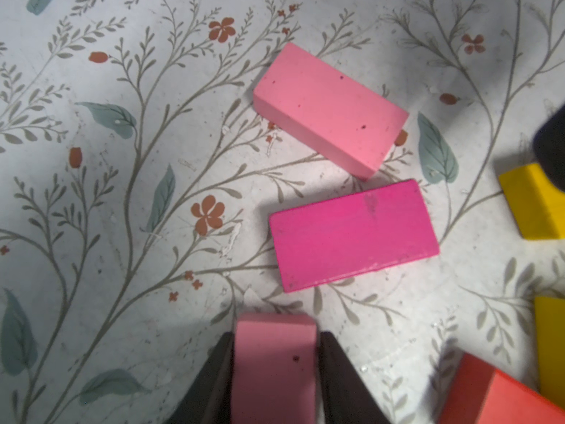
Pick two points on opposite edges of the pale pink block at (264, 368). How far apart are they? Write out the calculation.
Real size ≈ 2.8 cm
Edge pixels: (233, 368), (314, 369)
Size in the image = √((314 − 233)² + (369 − 368)²) = 81 px
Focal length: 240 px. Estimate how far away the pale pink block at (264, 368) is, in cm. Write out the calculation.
Distance = focal length × real size ÷ size in the image = 240 × 2.8 ÷ 81 = 8.3 cm
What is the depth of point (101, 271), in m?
0.10
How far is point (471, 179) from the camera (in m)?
0.11
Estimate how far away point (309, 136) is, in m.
0.10
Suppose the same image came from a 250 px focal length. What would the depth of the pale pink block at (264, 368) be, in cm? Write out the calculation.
Distance = focal length × real size ÷ size in the image = 250 × 2.8 ÷ 81 = 8.6 cm
